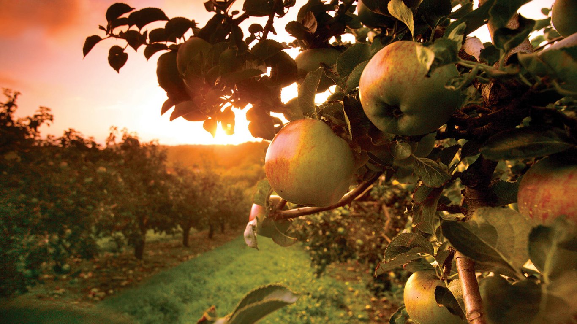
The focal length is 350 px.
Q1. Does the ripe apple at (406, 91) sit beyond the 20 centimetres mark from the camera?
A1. Yes

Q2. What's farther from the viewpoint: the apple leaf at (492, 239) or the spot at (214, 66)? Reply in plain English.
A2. Of the two, the apple leaf at (492, 239) and the spot at (214, 66), the farther is the spot at (214, 66).

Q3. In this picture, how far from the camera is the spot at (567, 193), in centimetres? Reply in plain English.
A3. Relative to the camera, the spot at (567, 193) sits at a depth of 23.1 centimetres.

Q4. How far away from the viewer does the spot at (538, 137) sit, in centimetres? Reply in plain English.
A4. Seen from the camera, the spot at (538, 137) lies at a depth of 23.5 centimetres.

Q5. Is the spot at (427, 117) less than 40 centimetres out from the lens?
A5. Yes

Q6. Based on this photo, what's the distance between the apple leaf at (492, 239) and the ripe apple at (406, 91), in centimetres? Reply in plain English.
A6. distance from the apple leaf at (492, 239) to the ripe apple at (406, 91) is roughly 12.8 centimetres

